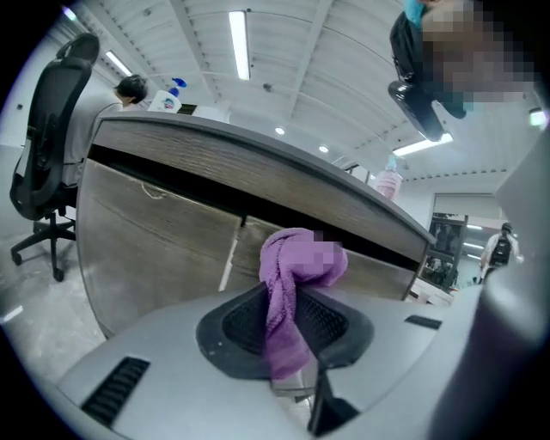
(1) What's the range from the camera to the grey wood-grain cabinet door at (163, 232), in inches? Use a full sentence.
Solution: The distance from the camera to the grey wood-grain cabinet door at (163, 232) is 5.4 inches.
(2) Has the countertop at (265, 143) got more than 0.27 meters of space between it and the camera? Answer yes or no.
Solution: no
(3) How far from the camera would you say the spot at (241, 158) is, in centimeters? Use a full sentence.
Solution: The z-distance from the camera to the spot at (241, 158) is 13.6 centimeters.
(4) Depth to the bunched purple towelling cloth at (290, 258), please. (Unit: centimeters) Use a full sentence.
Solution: The range from the camera to the bunched purple towelling cloth at (290, 258) is 9.8 centimeters.
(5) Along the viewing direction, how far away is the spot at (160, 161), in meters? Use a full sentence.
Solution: Along the camera's viewing axis, the spot at (160, 161) is 0.122 meters out.
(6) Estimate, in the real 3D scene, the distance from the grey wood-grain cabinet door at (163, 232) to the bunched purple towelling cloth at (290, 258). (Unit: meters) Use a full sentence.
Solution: The grey wood-grain cabinet door at (163, 232) and the bunched purple towelling cloth at (290, 258) are 0.161 meters apart.
